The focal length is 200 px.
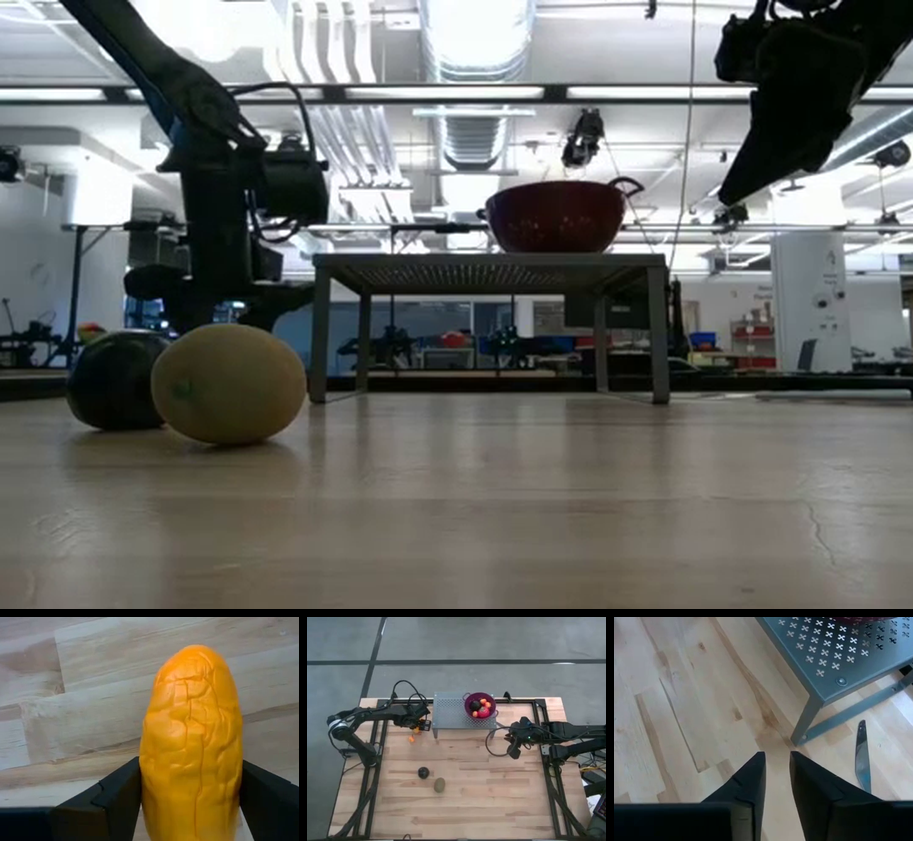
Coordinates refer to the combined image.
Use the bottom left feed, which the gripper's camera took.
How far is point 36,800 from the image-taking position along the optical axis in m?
0.149

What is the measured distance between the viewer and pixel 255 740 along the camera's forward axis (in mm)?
123

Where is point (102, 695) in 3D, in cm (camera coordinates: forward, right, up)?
(14.0, -3.1, 2.2)

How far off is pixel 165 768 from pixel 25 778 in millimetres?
116

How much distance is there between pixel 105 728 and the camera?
14.0 cm

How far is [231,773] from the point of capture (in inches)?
3.28

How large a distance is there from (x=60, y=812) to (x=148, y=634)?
0.124 m

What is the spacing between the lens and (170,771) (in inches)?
3.28

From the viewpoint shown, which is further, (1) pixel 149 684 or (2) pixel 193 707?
(1) pixel 149 684

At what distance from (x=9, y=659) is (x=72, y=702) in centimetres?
5.5

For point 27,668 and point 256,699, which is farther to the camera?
point 27,668

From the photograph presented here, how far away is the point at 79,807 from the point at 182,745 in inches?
1.71

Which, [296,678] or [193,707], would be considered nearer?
[193,707]

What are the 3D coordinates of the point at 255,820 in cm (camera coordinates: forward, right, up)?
(7.8, 4.4, -3.8)

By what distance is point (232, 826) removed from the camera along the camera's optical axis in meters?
0.084

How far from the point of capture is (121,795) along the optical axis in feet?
0.233

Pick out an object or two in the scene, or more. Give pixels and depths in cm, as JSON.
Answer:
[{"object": "elongated orange fruit", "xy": [192, 741], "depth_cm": 8.1}]

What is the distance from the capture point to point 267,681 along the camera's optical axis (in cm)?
12.1
